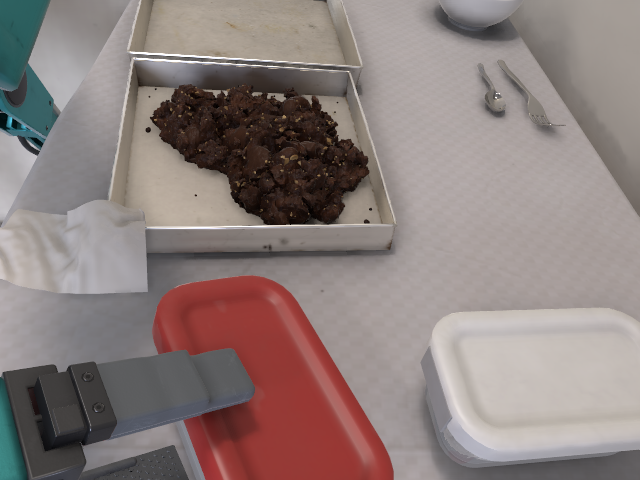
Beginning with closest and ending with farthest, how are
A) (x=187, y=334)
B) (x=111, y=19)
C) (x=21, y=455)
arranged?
1. (x=21, y=455)
2. (x=187, y=334)
3. (x=111, y=19)

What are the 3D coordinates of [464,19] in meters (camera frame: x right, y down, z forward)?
(0.231, -0.353, 0.821)

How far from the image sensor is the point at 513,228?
528 mm

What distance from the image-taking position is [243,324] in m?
0.33

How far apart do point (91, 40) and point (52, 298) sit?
2.713ft

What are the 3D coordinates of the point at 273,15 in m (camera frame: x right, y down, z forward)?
(-0.072, -0.345, 0.788)

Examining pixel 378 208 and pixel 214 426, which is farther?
pixel 378 208

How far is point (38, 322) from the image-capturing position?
0.39m

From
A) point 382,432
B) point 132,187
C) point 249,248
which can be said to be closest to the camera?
point 382,432

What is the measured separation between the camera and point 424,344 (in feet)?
1.37

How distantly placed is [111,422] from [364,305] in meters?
0.26

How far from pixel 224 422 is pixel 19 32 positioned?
0.20m

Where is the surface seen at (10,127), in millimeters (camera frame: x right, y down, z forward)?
(-423, -154, 701)

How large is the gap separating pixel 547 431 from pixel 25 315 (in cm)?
37.2

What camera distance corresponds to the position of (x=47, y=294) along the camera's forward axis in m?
0.40

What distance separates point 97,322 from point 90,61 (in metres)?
0.87

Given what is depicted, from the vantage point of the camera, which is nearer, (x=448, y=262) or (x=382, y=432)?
(x=382, y=432)

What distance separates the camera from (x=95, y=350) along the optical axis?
37.6cm

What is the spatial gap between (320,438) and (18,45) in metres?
0.24

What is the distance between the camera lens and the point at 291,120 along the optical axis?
522 millimetres

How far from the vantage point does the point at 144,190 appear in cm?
49.2

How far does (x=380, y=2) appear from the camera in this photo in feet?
2.90

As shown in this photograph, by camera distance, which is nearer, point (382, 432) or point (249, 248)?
point (382, 432)
